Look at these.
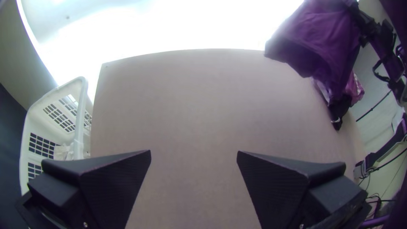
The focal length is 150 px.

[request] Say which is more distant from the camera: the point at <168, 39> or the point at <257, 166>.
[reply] point at <168, 39>
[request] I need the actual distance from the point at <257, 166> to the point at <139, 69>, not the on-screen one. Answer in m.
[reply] 0.432
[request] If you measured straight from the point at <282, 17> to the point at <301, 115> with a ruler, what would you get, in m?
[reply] 0.538
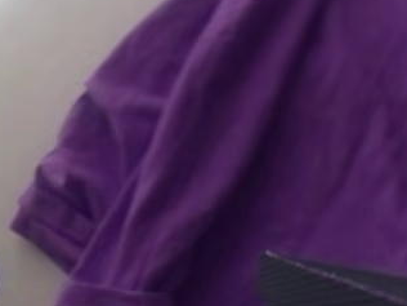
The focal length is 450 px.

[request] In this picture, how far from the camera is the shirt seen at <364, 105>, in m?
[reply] 0.267
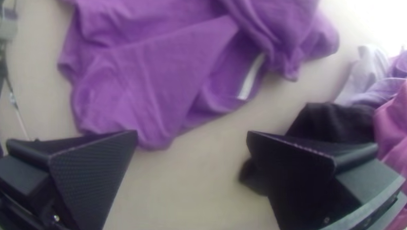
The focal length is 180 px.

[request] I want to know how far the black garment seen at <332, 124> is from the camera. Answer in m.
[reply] 0.133
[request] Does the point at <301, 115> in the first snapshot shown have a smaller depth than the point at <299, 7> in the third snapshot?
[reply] no
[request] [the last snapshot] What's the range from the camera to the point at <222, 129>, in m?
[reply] 0.212
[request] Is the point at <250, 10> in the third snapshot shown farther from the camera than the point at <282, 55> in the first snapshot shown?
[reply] no
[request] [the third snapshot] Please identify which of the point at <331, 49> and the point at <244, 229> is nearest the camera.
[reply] point at <331, 49>
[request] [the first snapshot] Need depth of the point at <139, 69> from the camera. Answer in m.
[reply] 0.414
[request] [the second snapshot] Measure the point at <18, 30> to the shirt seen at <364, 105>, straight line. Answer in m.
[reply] 0.321
